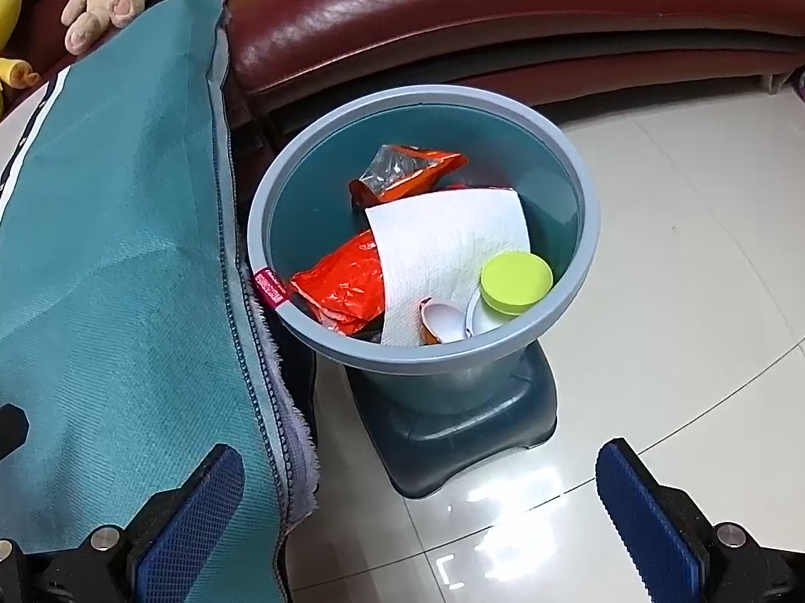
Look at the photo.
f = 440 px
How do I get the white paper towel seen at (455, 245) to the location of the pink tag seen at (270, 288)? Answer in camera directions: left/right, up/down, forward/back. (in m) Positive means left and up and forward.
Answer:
[0.115, -0.038, -0.073]
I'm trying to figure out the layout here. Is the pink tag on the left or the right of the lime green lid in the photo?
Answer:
left
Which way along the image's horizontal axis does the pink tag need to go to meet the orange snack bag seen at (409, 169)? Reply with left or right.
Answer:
right
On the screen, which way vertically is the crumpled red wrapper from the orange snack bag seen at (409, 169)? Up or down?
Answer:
down
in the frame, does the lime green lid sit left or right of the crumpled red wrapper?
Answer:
right
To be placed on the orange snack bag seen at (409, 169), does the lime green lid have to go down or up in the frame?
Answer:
up
